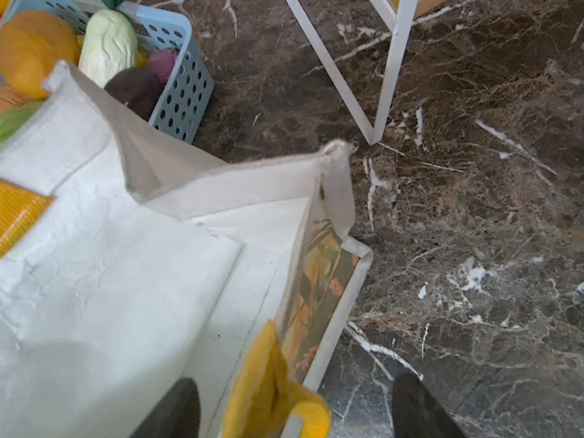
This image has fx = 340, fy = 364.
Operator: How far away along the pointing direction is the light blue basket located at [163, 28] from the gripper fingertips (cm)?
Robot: Something like 30.2 centimetres.
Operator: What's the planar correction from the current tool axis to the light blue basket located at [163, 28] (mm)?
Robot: It's 123 millimetres to the left and 82 millimetres up.
